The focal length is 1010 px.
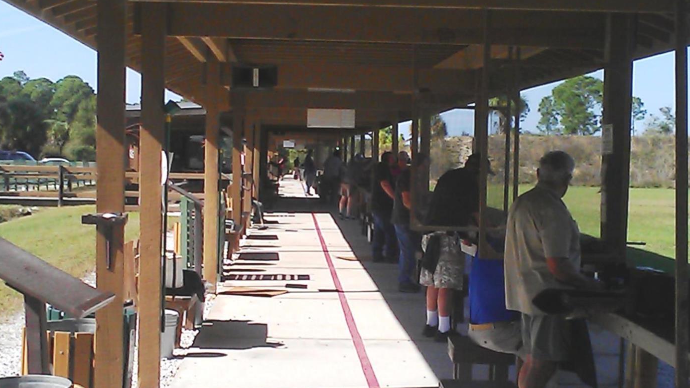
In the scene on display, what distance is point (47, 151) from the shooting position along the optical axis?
74914mm

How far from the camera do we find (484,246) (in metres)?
6.60

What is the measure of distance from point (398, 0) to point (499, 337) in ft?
6.62

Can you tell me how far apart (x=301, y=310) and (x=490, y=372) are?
4.86 meters

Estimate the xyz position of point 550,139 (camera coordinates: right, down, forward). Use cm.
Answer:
(154, -40, 763)

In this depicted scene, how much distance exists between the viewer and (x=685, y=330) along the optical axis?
3256 millimetres

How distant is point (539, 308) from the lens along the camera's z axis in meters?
4.95

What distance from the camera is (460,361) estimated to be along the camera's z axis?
594 centimetres

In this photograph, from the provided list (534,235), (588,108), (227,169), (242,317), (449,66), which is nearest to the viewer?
(534,235)

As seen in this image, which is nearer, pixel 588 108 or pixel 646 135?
pixel 646 135

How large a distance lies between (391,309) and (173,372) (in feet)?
12.2

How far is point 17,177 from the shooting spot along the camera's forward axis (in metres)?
34.7

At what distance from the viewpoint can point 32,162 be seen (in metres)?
44.3

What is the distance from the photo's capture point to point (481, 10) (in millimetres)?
7047

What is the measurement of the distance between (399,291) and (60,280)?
807cm

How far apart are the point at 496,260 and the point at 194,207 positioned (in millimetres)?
5079

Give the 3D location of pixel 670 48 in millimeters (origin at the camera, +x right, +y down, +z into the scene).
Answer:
(2237, -1000, 7032)

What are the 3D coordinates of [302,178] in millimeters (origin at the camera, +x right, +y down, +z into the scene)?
(-2232, -816, 52517)

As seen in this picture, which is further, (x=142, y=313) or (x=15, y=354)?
(x=15, y=354)

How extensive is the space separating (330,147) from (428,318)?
3518cm

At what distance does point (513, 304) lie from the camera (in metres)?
5.55

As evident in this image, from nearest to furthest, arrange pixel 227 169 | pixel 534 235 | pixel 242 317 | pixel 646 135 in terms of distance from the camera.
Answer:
1. pixel 534 235
2. pixel 646 135
3. pixel 242 317
4. pixel 227 169

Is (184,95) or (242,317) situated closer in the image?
(242,317)
